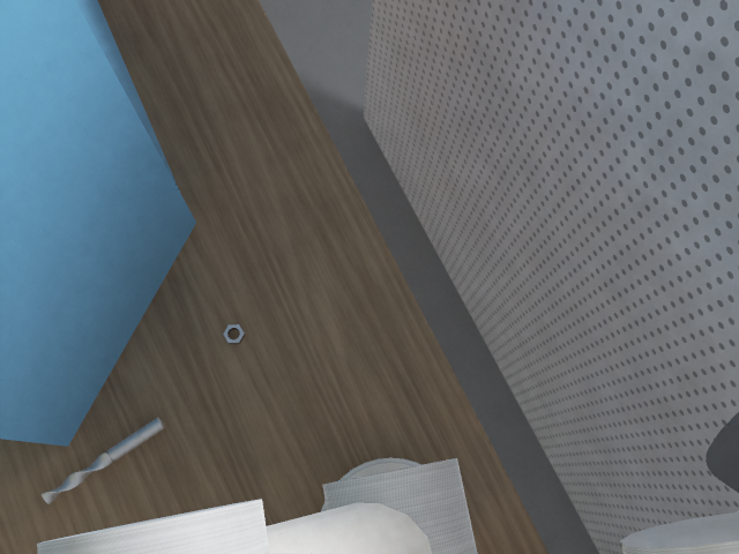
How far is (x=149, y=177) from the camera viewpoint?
1.727 feet

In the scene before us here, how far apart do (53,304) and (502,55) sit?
0.645 m

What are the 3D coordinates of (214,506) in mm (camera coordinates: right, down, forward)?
(-130, 192, 604)

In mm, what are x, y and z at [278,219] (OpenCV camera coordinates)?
(-84, -53, 673)

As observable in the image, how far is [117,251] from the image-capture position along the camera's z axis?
1.738 ft

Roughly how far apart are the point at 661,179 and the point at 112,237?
1.686 feet

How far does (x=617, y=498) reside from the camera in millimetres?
1217

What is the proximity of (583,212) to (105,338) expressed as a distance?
1.906 ft

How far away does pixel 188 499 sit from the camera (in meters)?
0.604

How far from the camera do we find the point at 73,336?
0.523m

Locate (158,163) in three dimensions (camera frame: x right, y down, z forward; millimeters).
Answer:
(-155, -84, 531)

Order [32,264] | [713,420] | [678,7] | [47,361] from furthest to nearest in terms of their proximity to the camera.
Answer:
[713,420] > [678,7] > [47,361] > [32,264]

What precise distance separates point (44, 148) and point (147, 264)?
220 mm

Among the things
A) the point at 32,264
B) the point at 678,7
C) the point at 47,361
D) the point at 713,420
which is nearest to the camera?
the point at 32,264

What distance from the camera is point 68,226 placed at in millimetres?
447

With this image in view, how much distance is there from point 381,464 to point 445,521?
0.502 feet

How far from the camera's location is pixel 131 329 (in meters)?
0.627

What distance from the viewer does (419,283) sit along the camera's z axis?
158.2 centimetres

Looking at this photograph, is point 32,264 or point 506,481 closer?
point 32,264

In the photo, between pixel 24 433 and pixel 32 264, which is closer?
pixel 32 264

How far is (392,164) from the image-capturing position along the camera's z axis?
1.631 meters

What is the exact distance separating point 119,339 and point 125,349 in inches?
0.98
